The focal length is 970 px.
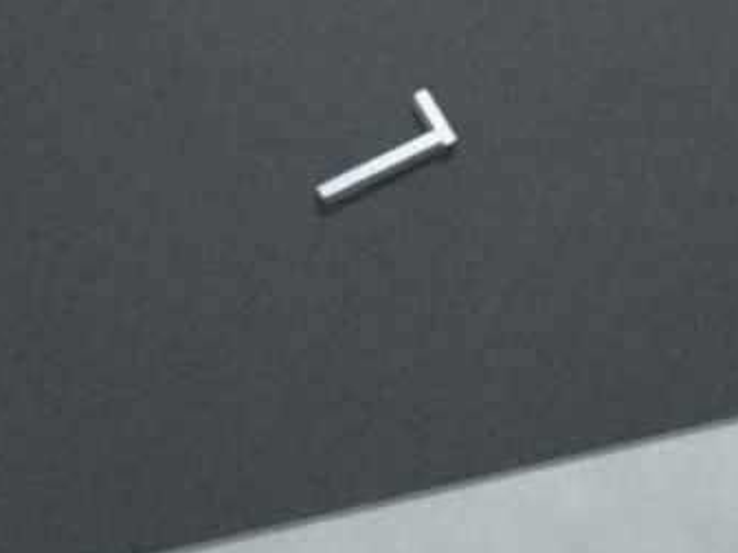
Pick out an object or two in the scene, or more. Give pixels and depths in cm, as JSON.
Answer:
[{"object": "hex key", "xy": [396, 156], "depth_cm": 36.3}]

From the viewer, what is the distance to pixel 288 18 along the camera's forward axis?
389 mm

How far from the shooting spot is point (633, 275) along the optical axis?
0.356 meters

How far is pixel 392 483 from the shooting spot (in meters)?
0.333

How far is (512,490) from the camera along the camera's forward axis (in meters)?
0.334

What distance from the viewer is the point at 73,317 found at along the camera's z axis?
0.352 meters
